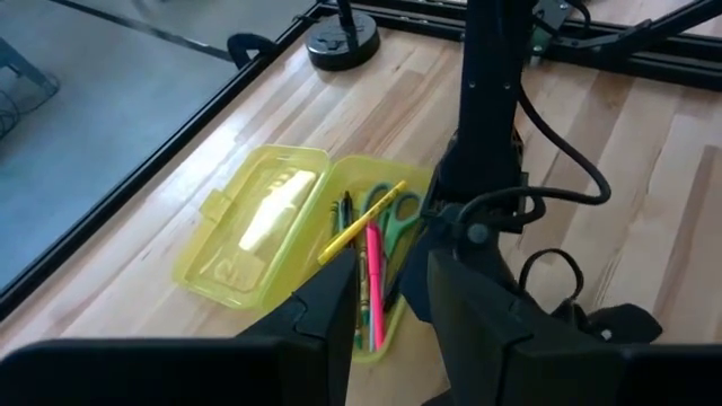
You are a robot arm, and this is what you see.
Q1. The supply box located at 227,243 lands on which side, right or left, if the image is flipped side-to-side?
A1. right

Q2. To spot the supply box located at 227,243 near the beginning of an edge-to-edge sweep of the photo, should the sweep begin at the left or right edge?
A2. left

